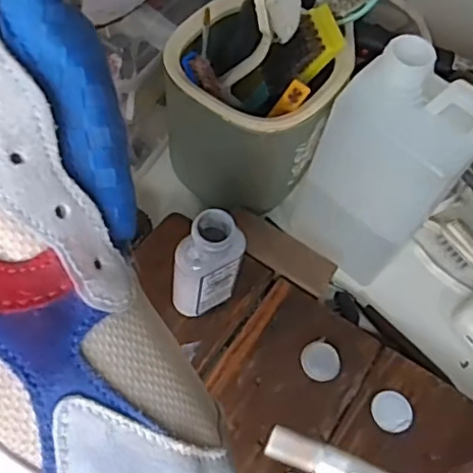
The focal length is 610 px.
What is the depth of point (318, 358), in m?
0.430
